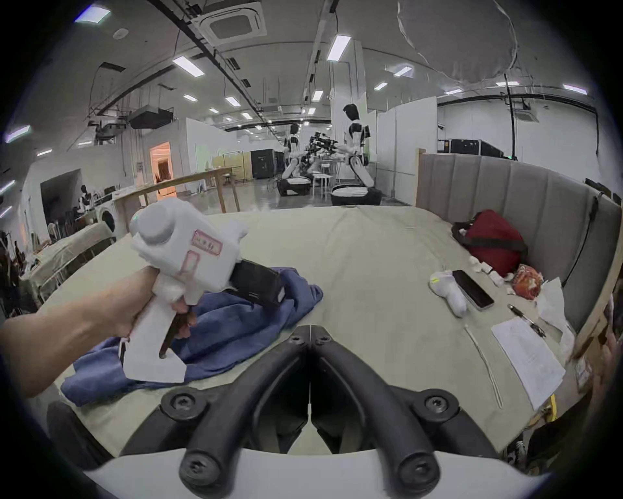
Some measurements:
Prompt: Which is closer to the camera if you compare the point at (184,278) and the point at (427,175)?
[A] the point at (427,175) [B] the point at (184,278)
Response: [B] the point at (184,278)

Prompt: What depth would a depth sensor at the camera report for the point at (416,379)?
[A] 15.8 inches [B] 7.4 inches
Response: [B] 7.4 inches

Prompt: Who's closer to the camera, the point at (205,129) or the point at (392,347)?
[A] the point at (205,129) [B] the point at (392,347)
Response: [B] the point at (392,347)

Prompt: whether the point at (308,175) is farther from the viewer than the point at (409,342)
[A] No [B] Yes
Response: [B] Yes

